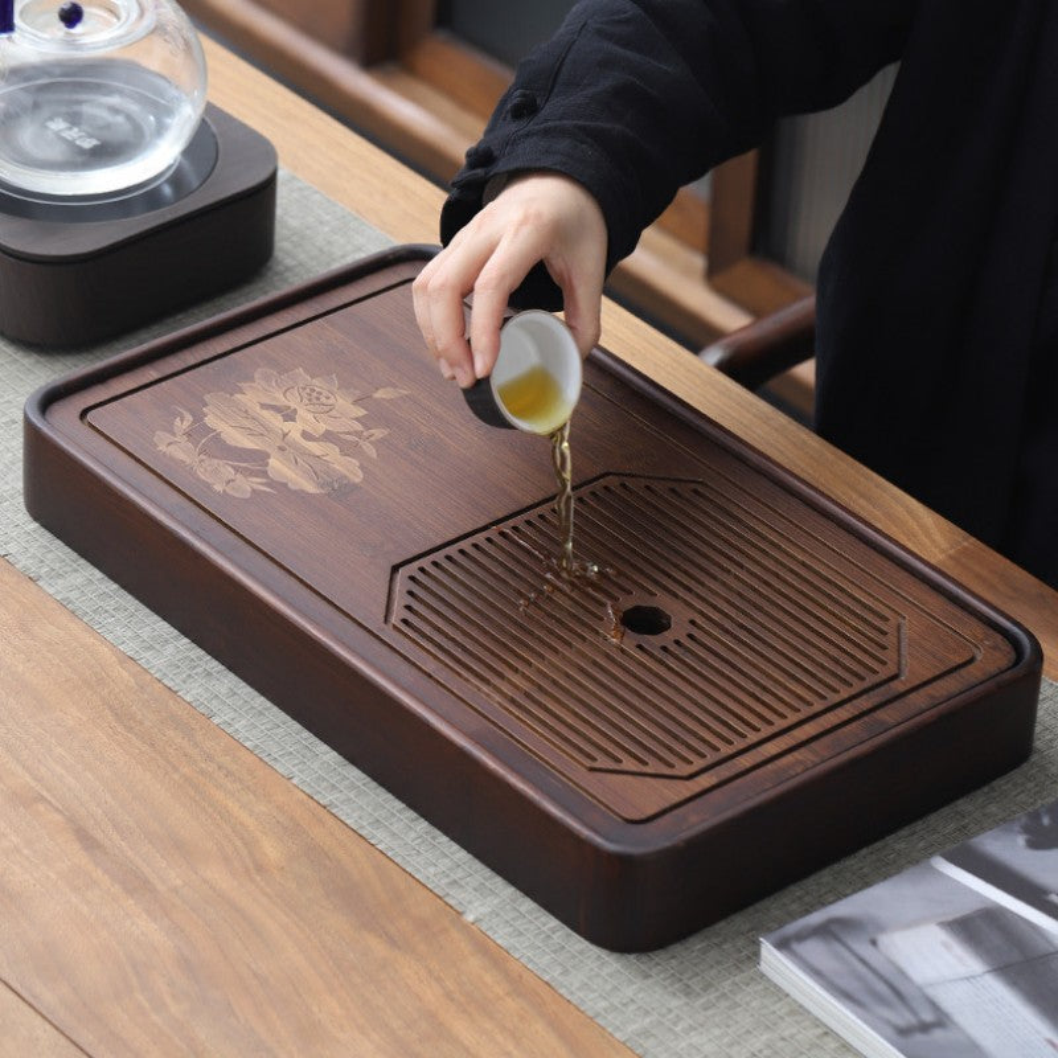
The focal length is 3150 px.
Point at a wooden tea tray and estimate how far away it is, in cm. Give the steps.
Pixel: (549, 692)
Edge pixels: (33, 398), (970, 787)
Apparent span = √((970 − 33)² + (787 − 398)²) = 1015 px
Real span ≈ 42.5 cm
Distance from the camera = focal length × real span ÷ apparent span = 3150 × 42.5 ÷ 1015 = 131.9 cm
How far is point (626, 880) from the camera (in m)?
1.206
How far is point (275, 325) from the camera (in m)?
1.470
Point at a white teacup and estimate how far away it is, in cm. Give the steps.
Pixel: (530, 376)
Edge pixels: (507, 426), (557, 316)
Apparent span = √((557 − 507)² + (426 − 316)²) = 121 px
Real span ≈ 5.2 cm
Distance from the camera = focal length × real span ÷ apparent span = 3150 × 5.2 ÷ 121 = 135.4 cm
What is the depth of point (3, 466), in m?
1.451
